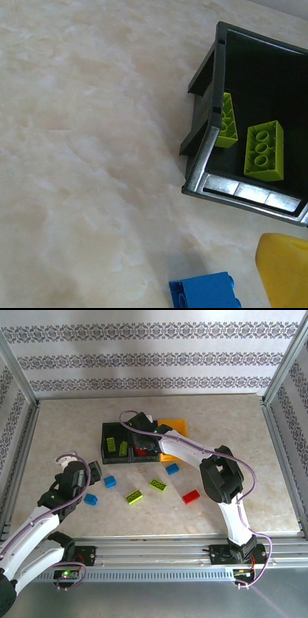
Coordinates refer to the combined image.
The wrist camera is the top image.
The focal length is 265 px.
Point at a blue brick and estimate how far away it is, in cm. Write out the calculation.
Position in the image: (203, 292)
Edge pixels: (170, 289), (233, 289)
Size in the image = 233 - 170 = 63 px
Physical size ~ 4.9 cm
Depth = focal length * physical size / size in the image = 265 * 4.9 / 63 = 20.6 cm
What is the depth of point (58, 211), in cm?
23.3
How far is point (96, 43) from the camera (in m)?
0.344
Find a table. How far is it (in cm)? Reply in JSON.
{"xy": [47, 120], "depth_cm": 27.6}
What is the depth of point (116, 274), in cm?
21.7
